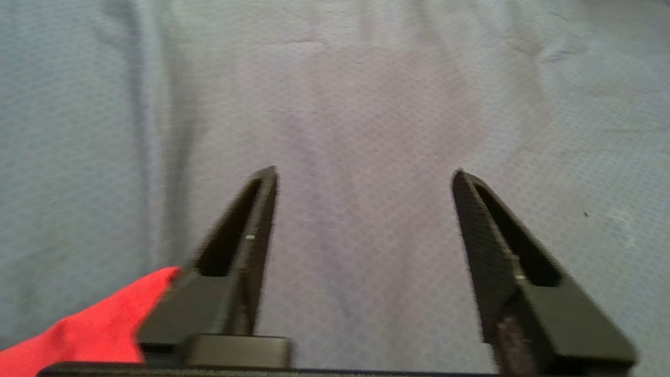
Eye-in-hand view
proximity winner the point at (564,200) vs the point at (66,68): The point at (66,68).
the point at (192,17) range from camera: 0.252 meters.
the point at (650,67) camera range: 0.320 meters.
distant one of the point at (63,224), the point at (357,61): The point at (357,61).
